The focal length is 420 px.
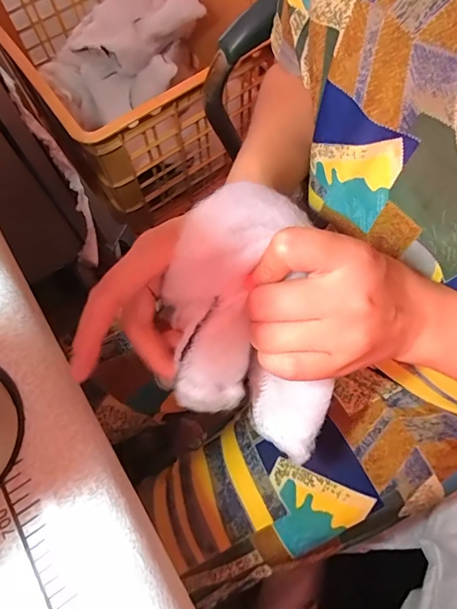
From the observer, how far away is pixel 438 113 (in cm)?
22.8

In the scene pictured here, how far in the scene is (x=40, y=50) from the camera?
0.816 meters

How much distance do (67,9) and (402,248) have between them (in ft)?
2.848

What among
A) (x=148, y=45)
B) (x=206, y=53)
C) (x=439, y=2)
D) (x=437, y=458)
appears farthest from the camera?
(x=206, y=53)

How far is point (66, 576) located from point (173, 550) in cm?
16.5

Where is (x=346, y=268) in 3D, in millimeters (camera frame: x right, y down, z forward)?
(58, -18, 204)

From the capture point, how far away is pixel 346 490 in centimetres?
34.8

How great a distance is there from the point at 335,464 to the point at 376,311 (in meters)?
0.206

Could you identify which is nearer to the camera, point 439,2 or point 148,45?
point 439,2

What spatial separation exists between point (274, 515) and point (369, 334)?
0.656ft

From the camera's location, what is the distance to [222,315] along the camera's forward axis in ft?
0.774

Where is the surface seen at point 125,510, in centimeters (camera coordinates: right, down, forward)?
(-4.9, 9.7, 20.7)

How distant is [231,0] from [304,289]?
77.1 centimetres

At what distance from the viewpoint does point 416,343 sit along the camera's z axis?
0.248m

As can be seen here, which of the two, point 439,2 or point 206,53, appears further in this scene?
point 206,53

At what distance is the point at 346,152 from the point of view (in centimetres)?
28.0

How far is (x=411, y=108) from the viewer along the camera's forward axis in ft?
0.765

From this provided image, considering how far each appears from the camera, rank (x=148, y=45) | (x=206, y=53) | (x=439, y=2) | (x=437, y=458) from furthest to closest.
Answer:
(x=206, y=53) > (x=148, y=45) > (x=437, y=458) > (x=439, y=2)

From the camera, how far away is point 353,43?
0.235m

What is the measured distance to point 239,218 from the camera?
216 millimetres

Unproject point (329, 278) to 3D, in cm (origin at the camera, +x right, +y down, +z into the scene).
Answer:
(5.0, -1.4, 20.6)

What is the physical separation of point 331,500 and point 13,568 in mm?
240

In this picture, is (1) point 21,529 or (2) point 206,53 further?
(2) point 206,53
